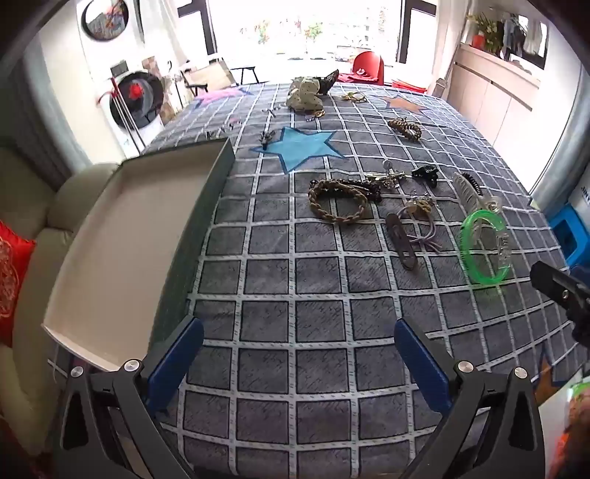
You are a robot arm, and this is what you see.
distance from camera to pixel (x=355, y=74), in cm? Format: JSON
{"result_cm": 141.6}

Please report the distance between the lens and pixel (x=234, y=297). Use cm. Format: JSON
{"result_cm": 18.4}

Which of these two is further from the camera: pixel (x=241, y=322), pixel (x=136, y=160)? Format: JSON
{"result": "pixel (x=136, y=160)"}

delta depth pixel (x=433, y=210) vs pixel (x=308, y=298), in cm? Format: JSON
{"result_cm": 4.7}

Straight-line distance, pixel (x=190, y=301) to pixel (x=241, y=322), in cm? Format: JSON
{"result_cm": 5.3}

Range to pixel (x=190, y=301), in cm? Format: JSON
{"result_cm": 18.2}

